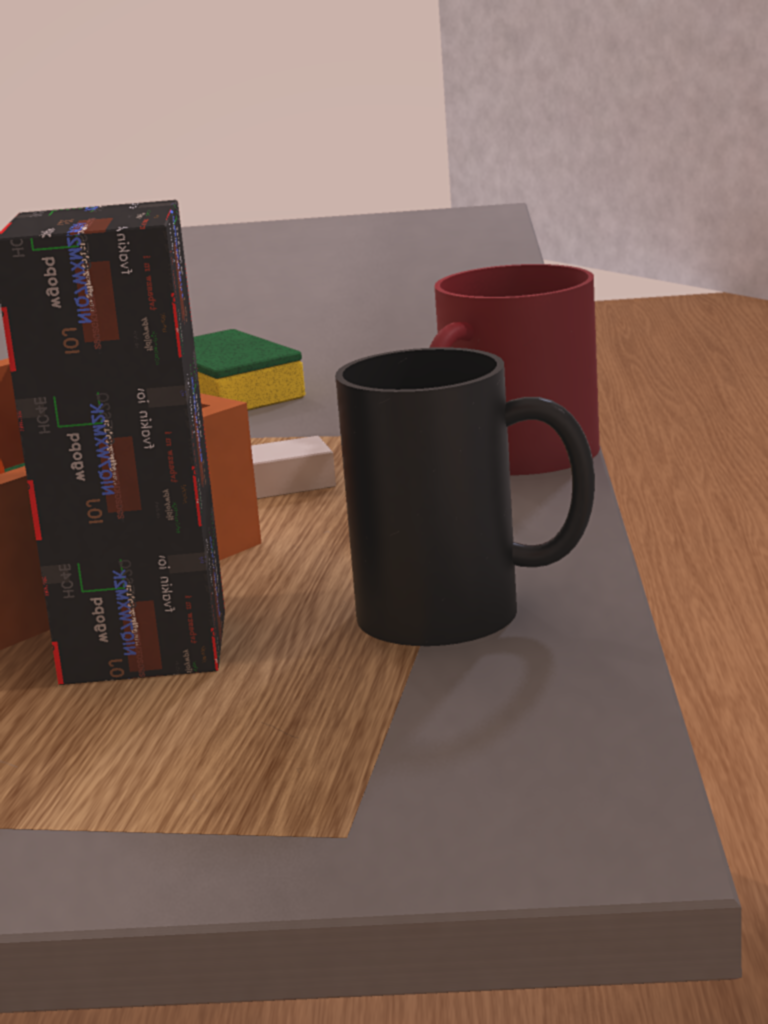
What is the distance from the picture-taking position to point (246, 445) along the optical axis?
849 millimetres

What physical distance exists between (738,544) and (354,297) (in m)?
1.994

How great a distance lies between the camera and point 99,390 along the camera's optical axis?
680 millimetres

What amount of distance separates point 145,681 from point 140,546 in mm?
60

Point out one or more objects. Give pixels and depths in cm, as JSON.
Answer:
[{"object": "box", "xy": [113, 439], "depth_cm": 68.6}, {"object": "mug", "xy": [442, 493], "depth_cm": 70.8}]

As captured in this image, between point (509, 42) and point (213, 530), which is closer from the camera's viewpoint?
point (213, 530)

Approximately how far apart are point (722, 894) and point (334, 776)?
15.7 cm

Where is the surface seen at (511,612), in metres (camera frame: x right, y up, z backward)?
(0.056, -0.044, -0.748)

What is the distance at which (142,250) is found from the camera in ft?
2.172

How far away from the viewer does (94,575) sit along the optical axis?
705 mm

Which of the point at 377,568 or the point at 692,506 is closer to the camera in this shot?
the point at 377,568

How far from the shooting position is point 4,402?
96.3cm

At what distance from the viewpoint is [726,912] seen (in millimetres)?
530

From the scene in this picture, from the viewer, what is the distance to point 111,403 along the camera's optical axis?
682mm

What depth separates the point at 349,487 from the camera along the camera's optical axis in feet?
2.399

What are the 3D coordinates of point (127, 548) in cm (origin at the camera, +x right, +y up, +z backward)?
(-10.6, -1.5, -70.2)

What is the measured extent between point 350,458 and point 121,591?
0.112 metres

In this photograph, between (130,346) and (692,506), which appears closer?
(130,346)
